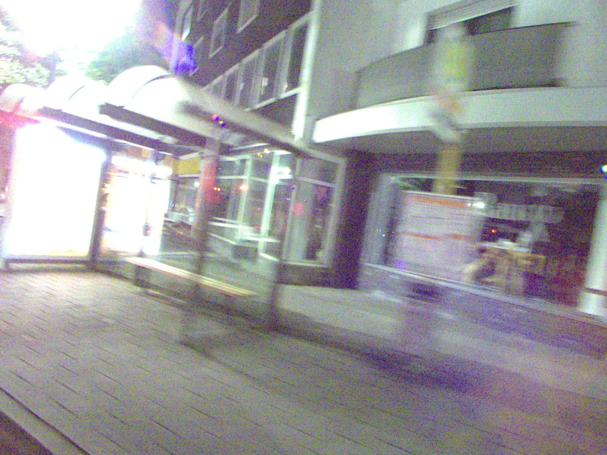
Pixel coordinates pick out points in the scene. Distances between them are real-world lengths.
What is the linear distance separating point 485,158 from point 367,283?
12.2ft

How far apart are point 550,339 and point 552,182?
2613 millimetres

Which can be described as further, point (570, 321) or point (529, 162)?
point (529, 162)

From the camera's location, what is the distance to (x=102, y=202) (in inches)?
323

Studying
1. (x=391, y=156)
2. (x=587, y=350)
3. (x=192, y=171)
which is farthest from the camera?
(x=192, y=171)

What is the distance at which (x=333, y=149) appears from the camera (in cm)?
967

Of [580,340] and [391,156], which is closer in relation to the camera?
[580,340]

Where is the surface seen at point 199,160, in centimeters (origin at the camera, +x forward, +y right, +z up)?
(1661, -400, 250)

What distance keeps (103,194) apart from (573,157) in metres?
8.24

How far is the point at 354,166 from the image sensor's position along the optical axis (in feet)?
31.4

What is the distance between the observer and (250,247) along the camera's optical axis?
40.3 ft

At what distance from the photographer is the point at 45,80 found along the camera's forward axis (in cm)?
936

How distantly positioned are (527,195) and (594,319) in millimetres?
7059

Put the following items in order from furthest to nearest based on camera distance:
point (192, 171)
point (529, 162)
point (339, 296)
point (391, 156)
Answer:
point (192, 171)
point (391, 156)
point (339, 296)
point (529, 162)

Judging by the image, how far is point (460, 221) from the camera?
4.24m

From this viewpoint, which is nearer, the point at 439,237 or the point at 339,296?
the point at 439,237

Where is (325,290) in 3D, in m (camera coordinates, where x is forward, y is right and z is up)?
(9.16, 0.51, -1.36)

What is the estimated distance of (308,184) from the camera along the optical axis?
32.0ft

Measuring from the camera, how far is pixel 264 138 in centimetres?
484

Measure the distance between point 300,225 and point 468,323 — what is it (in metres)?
4.25

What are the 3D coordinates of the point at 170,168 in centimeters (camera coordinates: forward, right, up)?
(2061, -633, 273)

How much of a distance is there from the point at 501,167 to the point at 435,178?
1829 mm

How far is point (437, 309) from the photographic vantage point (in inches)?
165
